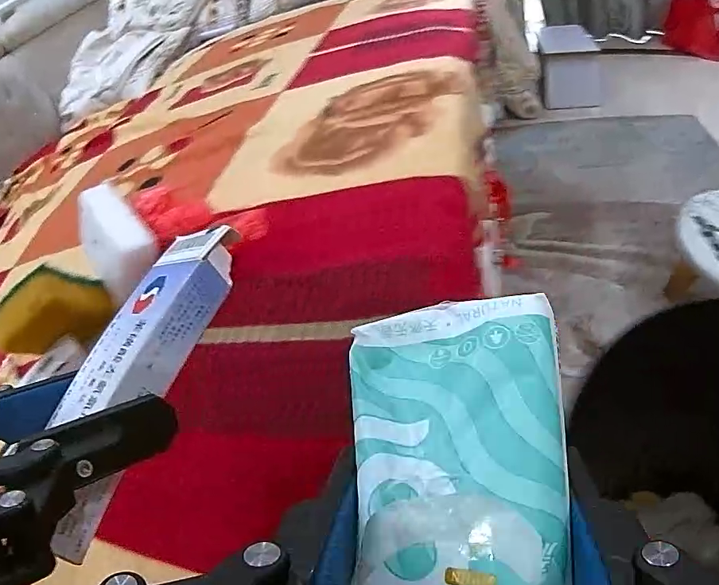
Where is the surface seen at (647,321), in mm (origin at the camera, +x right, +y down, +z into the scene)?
(144, 13, 218)

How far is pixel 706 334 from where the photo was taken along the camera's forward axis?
21.8cm

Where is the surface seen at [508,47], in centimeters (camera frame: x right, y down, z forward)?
(37.8, -68.4, 118.9)

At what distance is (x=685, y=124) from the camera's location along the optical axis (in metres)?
1.132

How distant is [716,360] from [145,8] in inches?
87.19

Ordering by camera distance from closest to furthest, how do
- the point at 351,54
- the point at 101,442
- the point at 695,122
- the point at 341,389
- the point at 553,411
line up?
the point at 553,411
the point at 101,442
the point at 341,389
the point at 351,54
the point at 695,122

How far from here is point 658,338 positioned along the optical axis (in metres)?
0.222

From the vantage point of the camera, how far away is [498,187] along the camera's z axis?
0.687 meters

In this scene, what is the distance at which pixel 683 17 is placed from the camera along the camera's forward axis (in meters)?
1.410

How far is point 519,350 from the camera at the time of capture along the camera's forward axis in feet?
0.338

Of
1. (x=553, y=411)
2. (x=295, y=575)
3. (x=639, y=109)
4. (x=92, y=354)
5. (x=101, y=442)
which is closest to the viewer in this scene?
(x=295, y=575)

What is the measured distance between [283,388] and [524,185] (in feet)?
3.260

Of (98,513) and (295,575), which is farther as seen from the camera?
(98,513)

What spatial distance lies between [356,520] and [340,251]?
0.226m

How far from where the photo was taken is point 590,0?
161.9 cm

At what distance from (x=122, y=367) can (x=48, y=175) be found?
1.213 metres

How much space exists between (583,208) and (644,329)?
860 millimetres

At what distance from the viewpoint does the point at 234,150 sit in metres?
0.489

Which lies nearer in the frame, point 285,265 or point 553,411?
point 553,411

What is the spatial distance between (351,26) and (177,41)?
1.197 metres

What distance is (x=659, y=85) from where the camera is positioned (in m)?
1.326

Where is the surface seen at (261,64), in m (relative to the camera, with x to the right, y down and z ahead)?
(-0.170, -0.365, 0.725)

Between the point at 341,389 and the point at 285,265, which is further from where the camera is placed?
the point at 285,265
